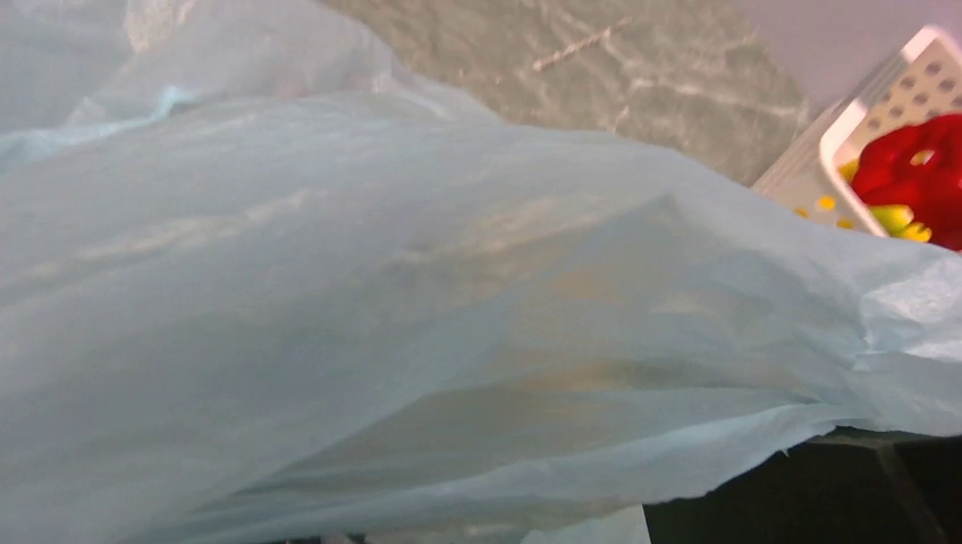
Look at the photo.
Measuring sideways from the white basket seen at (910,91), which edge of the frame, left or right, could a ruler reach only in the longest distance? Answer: Left
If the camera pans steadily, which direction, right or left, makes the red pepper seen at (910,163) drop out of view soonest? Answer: Left
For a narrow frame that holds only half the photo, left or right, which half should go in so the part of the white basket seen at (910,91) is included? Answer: Right
